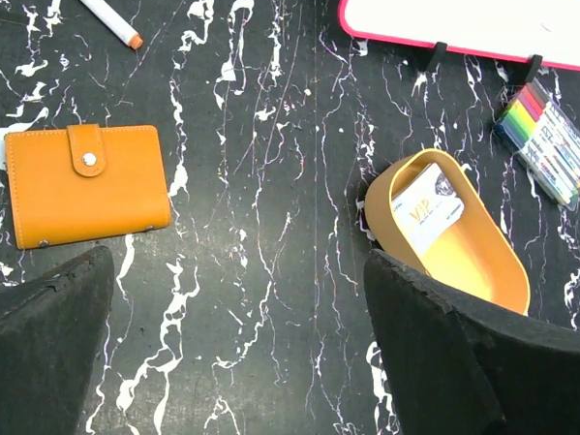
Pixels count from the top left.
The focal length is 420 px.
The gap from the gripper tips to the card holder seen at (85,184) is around 18.0 centimeters.
